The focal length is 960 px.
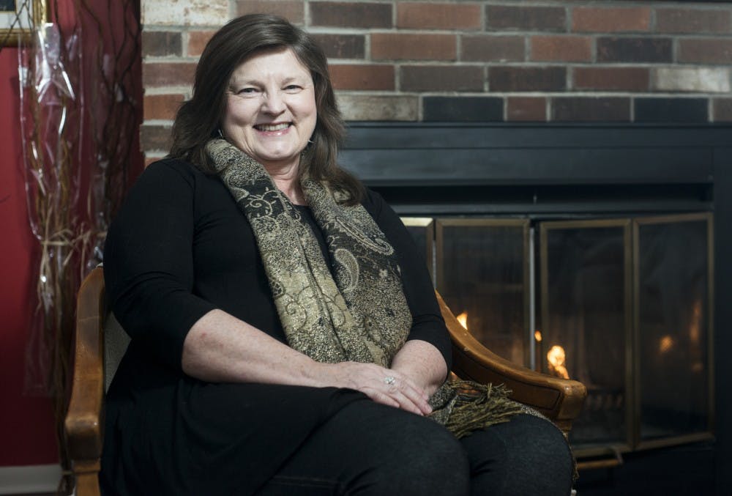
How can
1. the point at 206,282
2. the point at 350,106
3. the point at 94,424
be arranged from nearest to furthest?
the point at 94,424 → the point at 206,282 → the point at 350,106

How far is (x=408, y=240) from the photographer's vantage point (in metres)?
1.94

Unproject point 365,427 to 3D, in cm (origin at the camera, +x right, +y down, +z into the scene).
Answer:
(0, 25, 136)

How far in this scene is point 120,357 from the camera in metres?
1.85

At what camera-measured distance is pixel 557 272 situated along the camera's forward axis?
2514mm

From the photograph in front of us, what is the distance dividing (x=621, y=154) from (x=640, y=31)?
1.06 ft

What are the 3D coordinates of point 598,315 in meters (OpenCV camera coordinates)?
(0.62, 0.18, 2.54)

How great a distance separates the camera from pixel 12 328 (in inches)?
100

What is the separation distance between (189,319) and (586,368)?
1363 mm

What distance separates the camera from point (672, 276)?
8.43 feet

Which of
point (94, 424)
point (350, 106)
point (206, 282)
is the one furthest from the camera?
point (350, 106)

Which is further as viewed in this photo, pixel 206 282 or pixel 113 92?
pixel 113 92

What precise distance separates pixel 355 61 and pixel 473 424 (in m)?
1.11

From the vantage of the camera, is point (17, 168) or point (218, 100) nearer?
point (218, 100)

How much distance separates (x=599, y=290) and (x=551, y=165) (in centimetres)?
37

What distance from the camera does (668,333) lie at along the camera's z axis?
258 cm

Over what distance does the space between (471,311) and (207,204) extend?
3.26 feet

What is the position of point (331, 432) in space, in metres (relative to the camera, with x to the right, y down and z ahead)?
(-0.05, 0.27, 1.38)

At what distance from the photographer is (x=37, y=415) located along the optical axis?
2.59 meters

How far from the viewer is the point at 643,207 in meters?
2.55

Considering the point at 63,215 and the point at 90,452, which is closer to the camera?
the point at 90,452

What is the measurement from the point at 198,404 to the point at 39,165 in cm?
123

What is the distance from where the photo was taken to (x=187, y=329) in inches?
59.4
